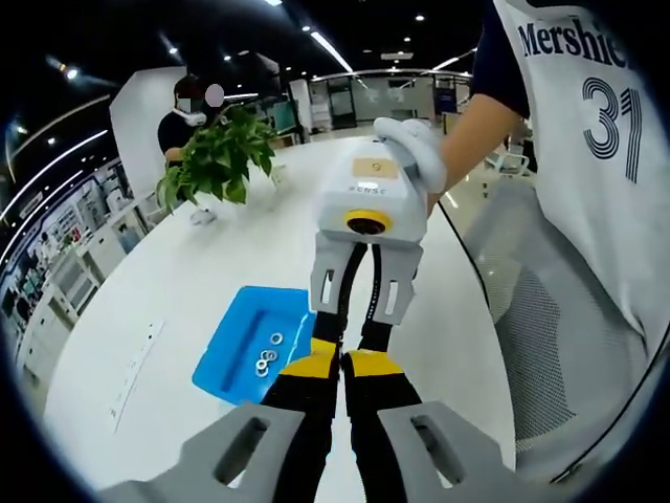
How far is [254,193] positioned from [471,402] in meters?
0.899

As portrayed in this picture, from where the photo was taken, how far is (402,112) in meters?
5.083

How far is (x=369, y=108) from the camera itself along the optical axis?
5216mm

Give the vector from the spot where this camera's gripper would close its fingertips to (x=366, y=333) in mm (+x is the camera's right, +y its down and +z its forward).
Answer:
(17, 2, 43)

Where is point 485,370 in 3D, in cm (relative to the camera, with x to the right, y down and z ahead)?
(18.0, 14.5, 20.1)

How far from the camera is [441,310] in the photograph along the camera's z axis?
289mm

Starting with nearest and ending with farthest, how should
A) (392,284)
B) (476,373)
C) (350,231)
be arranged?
1. (350,231)
2. (392,284)
3. (476,373)

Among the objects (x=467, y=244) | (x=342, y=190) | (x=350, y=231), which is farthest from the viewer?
(x=467, y=244)

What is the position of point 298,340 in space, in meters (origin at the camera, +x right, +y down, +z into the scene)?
(-0.047, 0.100, 0.238)

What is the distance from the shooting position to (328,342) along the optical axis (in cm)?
16.0

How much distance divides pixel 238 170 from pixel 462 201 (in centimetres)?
225.9

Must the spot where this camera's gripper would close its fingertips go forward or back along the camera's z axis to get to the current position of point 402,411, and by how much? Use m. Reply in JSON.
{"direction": "back", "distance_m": 0.061}

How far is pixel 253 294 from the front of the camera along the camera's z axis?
312 mm

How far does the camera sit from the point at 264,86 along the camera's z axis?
1.422m

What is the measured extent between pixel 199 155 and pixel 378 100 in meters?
6.214

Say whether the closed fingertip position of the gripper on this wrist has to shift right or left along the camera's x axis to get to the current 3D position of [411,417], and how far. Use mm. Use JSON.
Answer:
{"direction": "right", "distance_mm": 18}

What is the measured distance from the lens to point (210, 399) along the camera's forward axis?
21.3cm

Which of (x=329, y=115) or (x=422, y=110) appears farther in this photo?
(x=329, y=115)

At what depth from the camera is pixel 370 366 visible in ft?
0.304

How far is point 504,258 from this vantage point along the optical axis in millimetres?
332

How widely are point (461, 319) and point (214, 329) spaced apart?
15.22 inches

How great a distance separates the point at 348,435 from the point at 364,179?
0.242 metres

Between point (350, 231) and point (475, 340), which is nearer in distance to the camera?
point (350, 231)

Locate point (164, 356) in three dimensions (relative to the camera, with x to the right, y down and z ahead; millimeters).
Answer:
(-306, 182, 265)

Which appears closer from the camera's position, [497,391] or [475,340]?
[497,391]

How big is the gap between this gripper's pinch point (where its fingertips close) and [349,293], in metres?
0.068

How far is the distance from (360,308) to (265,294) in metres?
0.142
